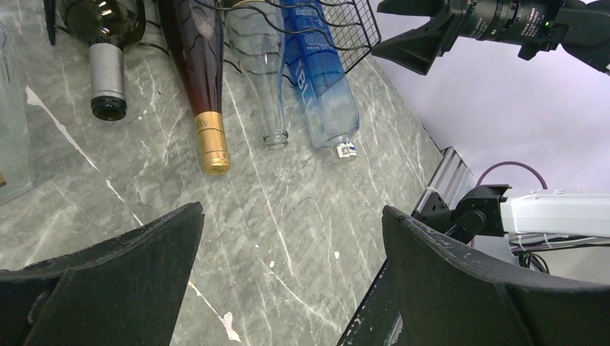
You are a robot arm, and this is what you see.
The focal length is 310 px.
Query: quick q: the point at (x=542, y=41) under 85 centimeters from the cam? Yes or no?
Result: Yes.
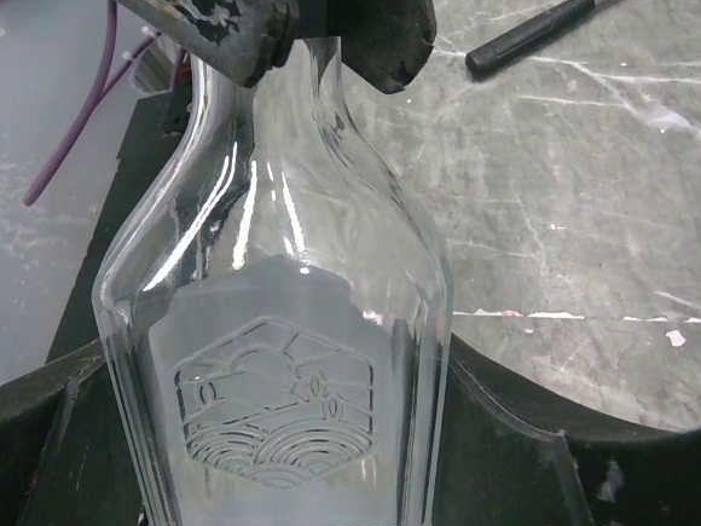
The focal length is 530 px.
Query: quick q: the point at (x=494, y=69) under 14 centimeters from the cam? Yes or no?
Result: No.
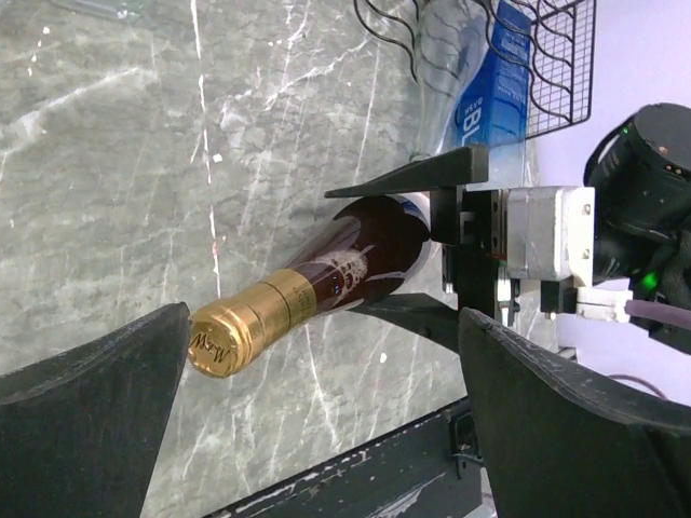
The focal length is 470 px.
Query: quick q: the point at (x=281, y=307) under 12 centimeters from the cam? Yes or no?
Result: No.
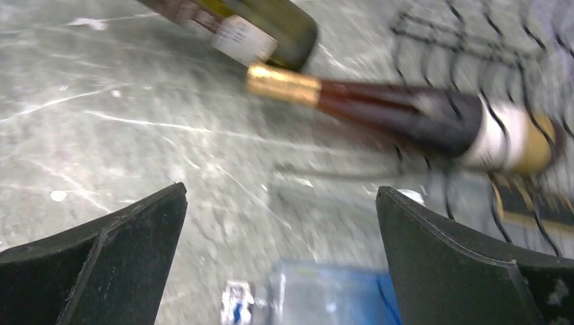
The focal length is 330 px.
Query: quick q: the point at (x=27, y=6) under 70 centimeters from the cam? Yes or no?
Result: Yes.
